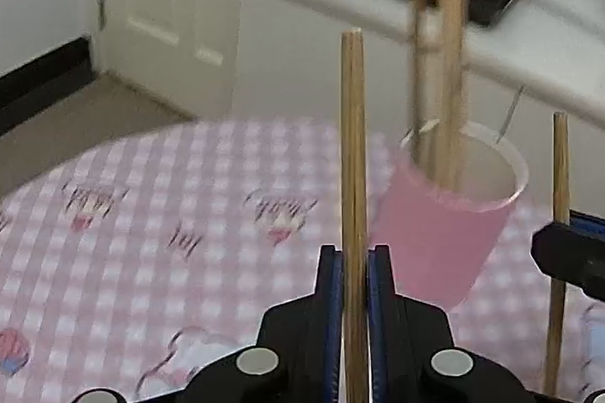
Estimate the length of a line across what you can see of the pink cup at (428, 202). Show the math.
Physical size ≈ 7.4 cm
Edges: (390, 182), (497, 239)
Apparent size = sqrt((497 - 390)^2 + (239 - 182)^2) = 121 px
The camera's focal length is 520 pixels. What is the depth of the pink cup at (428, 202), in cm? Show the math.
Depth = focal length * physical size / apparent size = 520 * 7.4 / 121 = 31.8 cm
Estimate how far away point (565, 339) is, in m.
0.335
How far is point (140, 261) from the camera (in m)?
0.331
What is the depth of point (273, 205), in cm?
40.0
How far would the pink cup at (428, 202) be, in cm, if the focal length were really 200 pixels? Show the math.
Depth = focal length * physical size / apparent size = 200 * 7.4 / 121 = 12.2 cm
